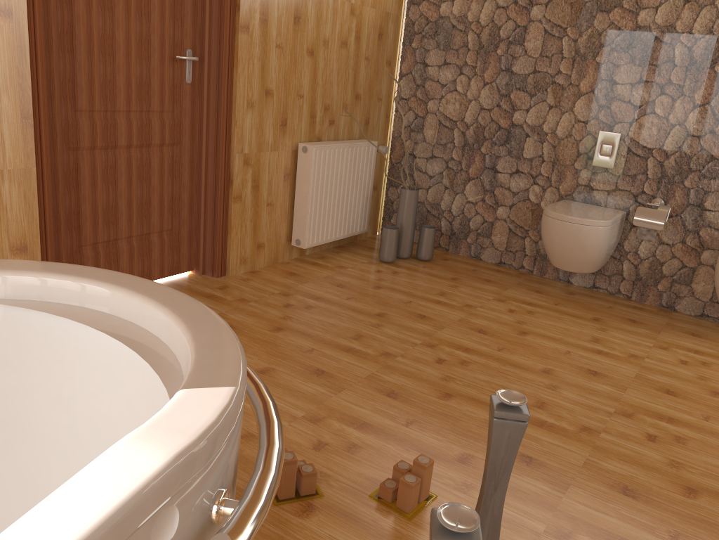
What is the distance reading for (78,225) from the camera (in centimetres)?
270

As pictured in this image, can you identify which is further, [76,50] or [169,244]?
[169,244]

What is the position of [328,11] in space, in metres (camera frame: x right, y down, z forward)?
(-0.17, -1.44, 3.48)

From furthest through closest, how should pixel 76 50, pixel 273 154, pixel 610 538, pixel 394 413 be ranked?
pixel 273 154 → pixel 76 50 → pixel 394 413 → pixel 610 538

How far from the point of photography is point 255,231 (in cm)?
343

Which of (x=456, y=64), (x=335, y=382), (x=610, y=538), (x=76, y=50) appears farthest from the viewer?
(x=456, y=64)

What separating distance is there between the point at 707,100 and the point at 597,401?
185 cm

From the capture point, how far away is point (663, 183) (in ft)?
11.3

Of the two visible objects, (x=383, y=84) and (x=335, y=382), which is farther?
(x=383, y=84)

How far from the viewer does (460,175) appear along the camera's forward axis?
4088 mm

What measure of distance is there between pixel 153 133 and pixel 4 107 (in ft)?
2.56

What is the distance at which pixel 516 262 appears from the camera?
400cm

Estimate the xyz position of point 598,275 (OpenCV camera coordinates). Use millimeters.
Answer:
(1429, 31, 3723)

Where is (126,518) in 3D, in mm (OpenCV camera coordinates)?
(-239, 255, 641)

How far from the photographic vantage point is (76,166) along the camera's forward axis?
2.63 m

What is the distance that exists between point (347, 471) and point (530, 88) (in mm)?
2746

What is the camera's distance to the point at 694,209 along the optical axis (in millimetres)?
3370

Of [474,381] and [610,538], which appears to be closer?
[610,538]

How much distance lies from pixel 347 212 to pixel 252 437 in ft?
7.16

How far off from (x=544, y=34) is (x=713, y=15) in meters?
0.86

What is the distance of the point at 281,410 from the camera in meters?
2.11

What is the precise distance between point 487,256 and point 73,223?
2514 millimetres

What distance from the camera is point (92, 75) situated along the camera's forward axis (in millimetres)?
2581
